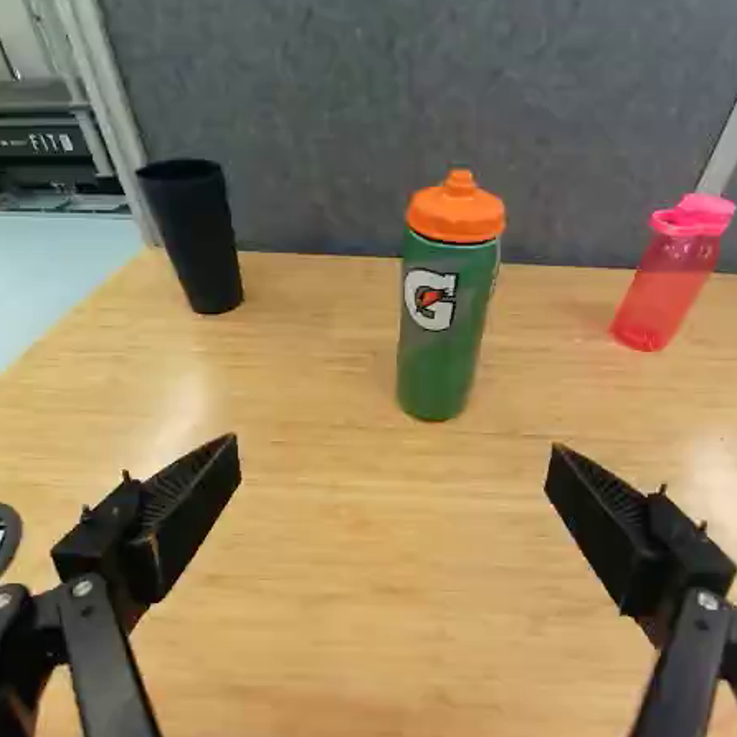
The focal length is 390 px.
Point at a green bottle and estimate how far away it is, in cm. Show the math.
Location: (445, 329)
Endpoints: (401, 291), (490, 299)
Apparent size = sqrt((490 - 401)^2 + (299 - 291)^2) = 89 px
True size ≈ 6.7 cm
Depth = focal length * true size / apparent size = 390 * 6.7 / 89 = 29.4 cm
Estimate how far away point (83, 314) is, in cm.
48.4
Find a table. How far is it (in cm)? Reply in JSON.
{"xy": [359, 594], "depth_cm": 26.0}
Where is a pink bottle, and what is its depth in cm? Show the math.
Location: (671, 275)
Endpoints: (641, 350), (700, 194)
Apparent size = sqrt((700 - 641)^2 + (350 - 194)^2) = 167 px
True size ≈ 17.3 cm
Depth = focal length * true size / apparent size = 390 * 17.3 / 167 = 40.4 cm
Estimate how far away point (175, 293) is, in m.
0.529
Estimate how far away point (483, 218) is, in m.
0.253
